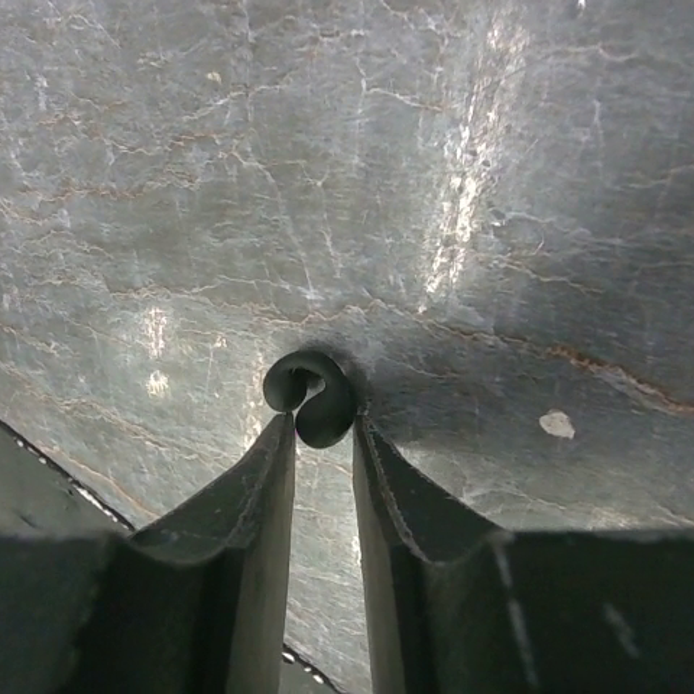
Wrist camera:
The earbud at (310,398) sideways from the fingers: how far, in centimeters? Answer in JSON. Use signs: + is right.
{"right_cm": -0.4}
